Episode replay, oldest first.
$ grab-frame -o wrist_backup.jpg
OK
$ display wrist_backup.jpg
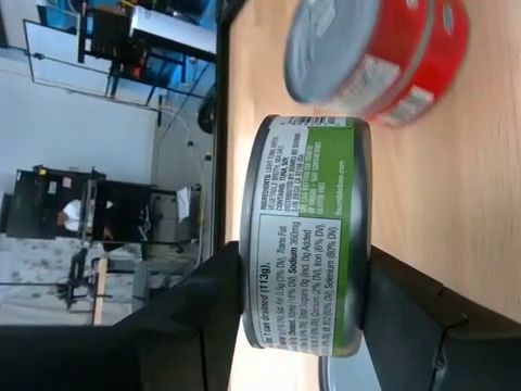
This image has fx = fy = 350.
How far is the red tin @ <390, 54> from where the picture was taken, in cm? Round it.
16 cm
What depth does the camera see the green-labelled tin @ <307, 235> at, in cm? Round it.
8 cm
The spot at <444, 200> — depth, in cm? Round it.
18 cm
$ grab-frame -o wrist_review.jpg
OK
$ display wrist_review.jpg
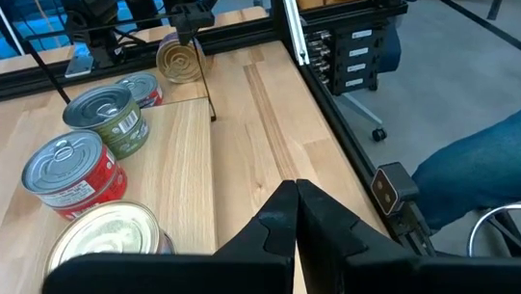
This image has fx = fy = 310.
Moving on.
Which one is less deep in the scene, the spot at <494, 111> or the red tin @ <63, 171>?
The red tin @ <63, 171>
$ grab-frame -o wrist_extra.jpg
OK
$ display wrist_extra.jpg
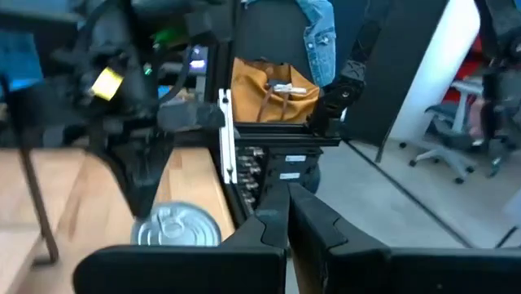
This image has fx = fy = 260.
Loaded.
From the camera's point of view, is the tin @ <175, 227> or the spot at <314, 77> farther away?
The spot at <314, 77>
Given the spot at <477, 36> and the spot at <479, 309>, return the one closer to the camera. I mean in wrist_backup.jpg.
The spot at <479, 309>
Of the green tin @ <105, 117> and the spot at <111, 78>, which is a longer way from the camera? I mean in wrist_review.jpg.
The spot at <111, 78>
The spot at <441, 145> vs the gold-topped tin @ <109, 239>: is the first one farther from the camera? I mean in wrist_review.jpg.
Yes
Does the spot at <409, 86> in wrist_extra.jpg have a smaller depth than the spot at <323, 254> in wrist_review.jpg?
No
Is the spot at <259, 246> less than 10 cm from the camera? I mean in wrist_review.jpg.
Yes
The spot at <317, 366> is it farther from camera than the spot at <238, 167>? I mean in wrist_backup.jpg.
No
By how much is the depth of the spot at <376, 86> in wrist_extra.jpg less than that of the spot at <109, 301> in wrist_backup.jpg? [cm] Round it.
98 cm
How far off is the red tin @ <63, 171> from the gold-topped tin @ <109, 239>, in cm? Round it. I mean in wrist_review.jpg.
12 cm
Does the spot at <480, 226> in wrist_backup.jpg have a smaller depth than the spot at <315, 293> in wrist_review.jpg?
No
